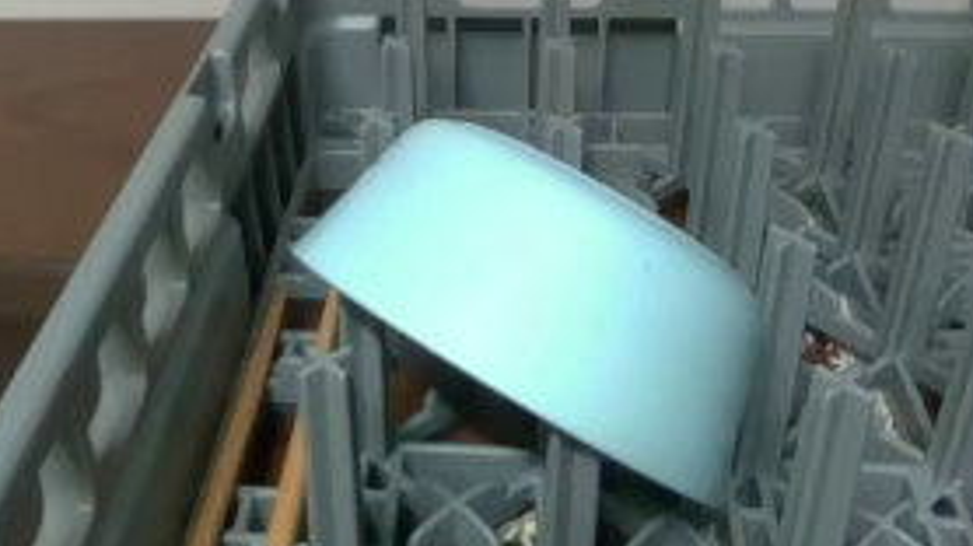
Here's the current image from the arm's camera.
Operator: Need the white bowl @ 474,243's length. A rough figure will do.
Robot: It comes to about 10 cm.
